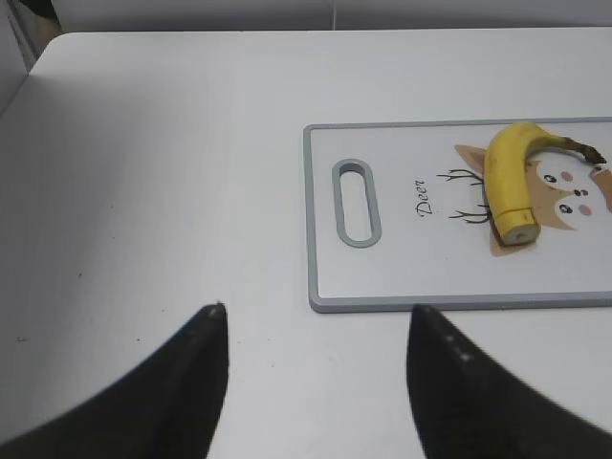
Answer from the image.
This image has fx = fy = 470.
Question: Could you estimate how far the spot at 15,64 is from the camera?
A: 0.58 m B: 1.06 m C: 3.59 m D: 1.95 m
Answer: A

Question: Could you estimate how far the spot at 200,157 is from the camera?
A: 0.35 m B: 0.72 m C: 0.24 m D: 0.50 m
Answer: D

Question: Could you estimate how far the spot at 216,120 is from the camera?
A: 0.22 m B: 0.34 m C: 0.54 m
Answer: C

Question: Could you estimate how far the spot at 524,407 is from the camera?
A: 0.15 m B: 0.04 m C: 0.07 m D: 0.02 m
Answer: C

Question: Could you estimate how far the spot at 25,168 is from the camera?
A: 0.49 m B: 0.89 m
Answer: A

